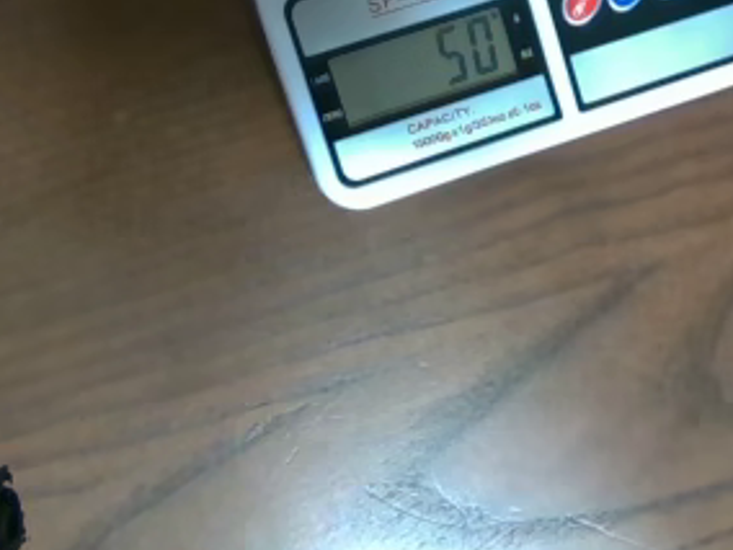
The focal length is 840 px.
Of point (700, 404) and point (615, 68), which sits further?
point (700, 404)

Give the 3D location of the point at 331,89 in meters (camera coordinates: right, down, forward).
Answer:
(-0.010, -0.052, 0.230)

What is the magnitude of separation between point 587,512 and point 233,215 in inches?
5.57

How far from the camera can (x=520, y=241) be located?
0.841ft

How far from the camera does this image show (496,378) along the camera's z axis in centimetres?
25.8

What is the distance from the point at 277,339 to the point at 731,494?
152 millimetres

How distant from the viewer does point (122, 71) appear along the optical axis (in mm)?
243

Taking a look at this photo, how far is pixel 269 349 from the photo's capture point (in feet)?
0.824

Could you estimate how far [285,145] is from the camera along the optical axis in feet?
0.816

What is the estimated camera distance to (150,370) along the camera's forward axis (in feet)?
0.815

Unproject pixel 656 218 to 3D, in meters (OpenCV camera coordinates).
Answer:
(0.092, -0.018, 0.260)

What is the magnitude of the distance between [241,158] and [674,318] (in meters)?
0.143

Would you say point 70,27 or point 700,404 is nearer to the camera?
point 70,27

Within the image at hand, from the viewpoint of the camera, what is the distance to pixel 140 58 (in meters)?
0.244

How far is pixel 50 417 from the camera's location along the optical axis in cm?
24.7

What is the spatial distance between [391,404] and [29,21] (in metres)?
0.153

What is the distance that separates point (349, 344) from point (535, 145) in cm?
8.0

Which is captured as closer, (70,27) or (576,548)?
(70,27)

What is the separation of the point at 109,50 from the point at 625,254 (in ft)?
0.549

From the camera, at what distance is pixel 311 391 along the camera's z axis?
25.3 centimetres

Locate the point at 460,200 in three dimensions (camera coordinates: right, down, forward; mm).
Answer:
(29, -23, 254)
